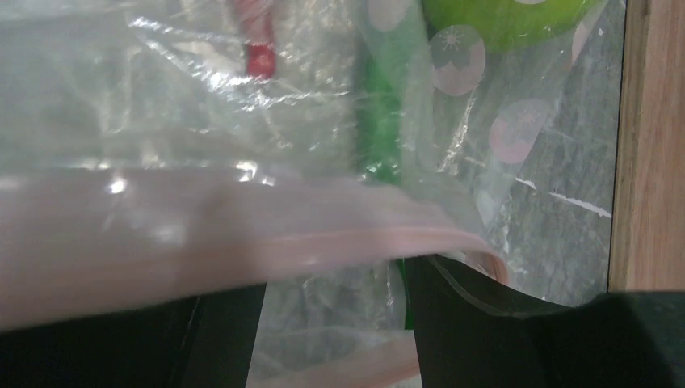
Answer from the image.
Query: Tell me the distance from the camera to the point at x=548, y=51. Roughly is fine. Reply in plain English.
Result: It's 8 inches away.
Query: Distance of the point at x=225, y=48 from the lens? Roughly is fine. Reply in plain English.
Result: Its depth is about 6 inches.
Query: Which is nearest the camera out of the point at x=392, y=46 and the point at x=600, y=326? Reply in plain English.
Result: Closer: the point at x=600, y=326
Query: From this vantage point, how far off is the point at x=232, y=278? Roughly is fine. Reply in plain English.
Result: 4 inches from the camera.
Query: How distant is the point at x=232, y=278 from the point at x=392, y=46? Roughly is fine. Reply in plain English.
Result: Straight line: 5 inches.
Query: Of the point at x=363, y=155 and the point at x=630, y=215, which sits deeper in the scene? Reply in plain English.
Result: the point at x=630, y=215
